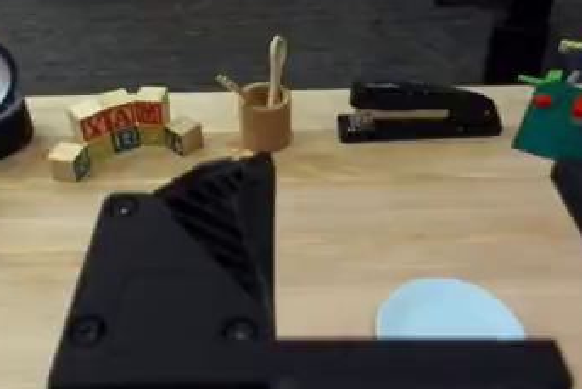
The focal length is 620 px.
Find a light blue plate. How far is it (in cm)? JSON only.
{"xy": [436, 308], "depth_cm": 50.7}
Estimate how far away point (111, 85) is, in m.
2.528
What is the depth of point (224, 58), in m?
2.689
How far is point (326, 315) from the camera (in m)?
0.510
